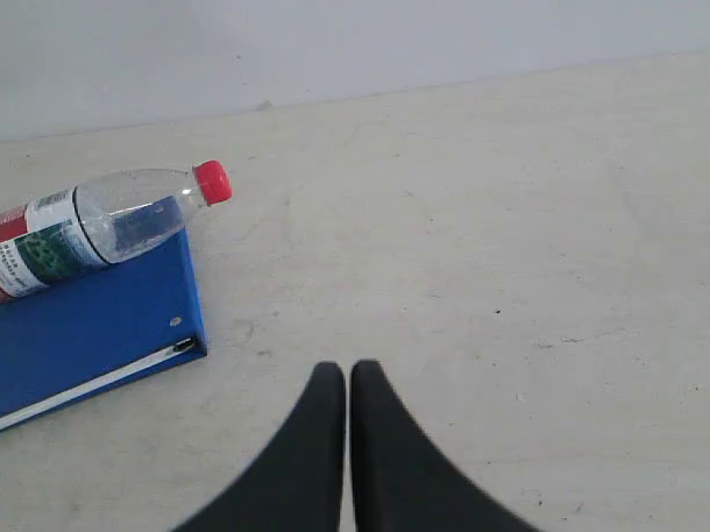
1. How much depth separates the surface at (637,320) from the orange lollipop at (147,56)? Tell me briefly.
The camera can't see the orange lollipop from here.
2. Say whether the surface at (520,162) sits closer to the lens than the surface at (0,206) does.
yes
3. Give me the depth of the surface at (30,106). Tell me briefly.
The camera depth at the surface at (30,106) is 73.3 cm.
